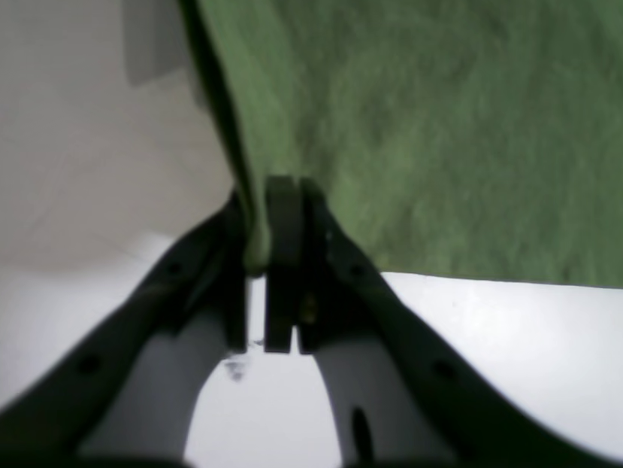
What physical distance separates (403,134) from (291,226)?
7.8cm

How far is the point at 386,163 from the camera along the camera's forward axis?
0.15 meters

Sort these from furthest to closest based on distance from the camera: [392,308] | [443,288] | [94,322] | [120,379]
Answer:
[443,288] > [94,322] > [392,308] > [120,379]

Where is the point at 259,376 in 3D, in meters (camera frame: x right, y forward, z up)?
(-0.020, 0.150, -0.053)

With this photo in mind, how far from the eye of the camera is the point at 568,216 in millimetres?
184

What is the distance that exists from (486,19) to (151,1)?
0.12 metres

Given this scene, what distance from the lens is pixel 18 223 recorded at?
4.63 inches

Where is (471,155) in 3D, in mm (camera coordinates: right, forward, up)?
(61, 166, 30)

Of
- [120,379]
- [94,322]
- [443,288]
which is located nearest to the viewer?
[120,379]

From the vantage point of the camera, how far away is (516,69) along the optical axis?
170 mm

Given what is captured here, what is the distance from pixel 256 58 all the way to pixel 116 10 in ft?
0.16

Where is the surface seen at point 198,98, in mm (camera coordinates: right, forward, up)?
(-39, 136, 46)

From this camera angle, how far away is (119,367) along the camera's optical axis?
0.06 meters

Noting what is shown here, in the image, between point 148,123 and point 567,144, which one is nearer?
point 148,123

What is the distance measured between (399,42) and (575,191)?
10.0 centimetres

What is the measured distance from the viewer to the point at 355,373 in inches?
3.25

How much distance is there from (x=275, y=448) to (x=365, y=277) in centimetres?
10.3

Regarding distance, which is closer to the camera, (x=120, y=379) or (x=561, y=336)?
(x=120, y=379)

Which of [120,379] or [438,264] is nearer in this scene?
[120,379]

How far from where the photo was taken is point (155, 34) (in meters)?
0.13

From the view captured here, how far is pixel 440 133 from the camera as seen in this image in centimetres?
16.0

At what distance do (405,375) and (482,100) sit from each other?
0.446 feet

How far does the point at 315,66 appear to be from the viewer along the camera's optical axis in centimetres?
13.9
